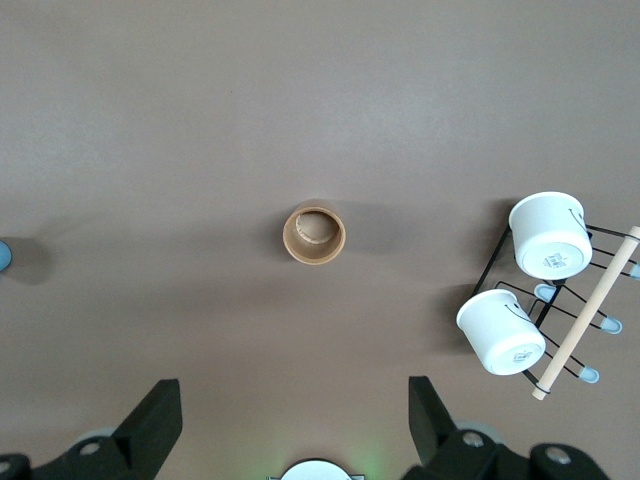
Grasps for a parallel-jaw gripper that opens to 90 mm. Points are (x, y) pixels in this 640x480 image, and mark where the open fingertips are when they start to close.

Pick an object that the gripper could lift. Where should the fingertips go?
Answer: [[284, 219], [347, 225]]

